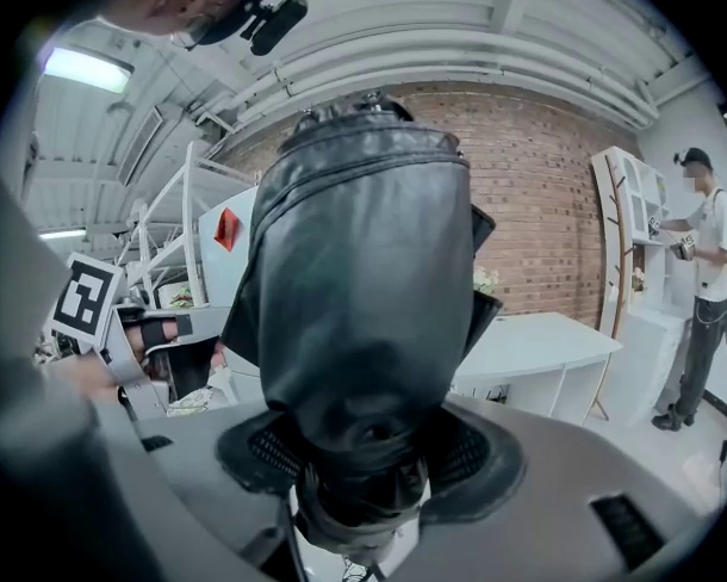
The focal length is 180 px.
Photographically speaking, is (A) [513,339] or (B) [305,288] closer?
(B) [305,288]

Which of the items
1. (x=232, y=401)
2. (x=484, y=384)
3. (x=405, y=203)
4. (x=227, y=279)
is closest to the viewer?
(x=405, y=203)

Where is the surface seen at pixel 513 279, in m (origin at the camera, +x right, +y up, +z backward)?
(0.972, 0.084, -0.970)

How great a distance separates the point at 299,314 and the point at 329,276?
0.020m

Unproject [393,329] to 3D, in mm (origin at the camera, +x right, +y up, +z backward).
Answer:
(11, -14, -64)

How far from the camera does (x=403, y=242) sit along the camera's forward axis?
0.199 feet

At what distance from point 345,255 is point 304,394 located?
60 mm

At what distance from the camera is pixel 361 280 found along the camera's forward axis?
0.062 m

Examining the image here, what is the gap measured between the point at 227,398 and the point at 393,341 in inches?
50.74

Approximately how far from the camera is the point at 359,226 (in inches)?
2.38

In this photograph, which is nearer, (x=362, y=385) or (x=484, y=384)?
(x=362, y=385)

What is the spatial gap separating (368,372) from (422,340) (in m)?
0.025

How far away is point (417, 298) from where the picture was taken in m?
0.064

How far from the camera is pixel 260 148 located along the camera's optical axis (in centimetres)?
121.8

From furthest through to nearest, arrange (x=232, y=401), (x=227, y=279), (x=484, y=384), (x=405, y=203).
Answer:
(x=484, y=384) → (x=232, y=401) → (x=227, y=279) → (x=405, y=203)

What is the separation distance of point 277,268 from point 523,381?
128.1 cm

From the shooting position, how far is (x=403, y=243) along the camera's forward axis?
2.40 inches

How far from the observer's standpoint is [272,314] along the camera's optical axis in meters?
0.071

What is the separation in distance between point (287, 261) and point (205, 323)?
153mm

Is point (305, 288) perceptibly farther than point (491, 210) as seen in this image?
No

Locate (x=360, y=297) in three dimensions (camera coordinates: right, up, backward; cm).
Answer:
(-0.1, -0.2, -6.3)

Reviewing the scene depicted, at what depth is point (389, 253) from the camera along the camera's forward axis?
0.200 ft

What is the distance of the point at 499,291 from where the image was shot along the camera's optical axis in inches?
39.46
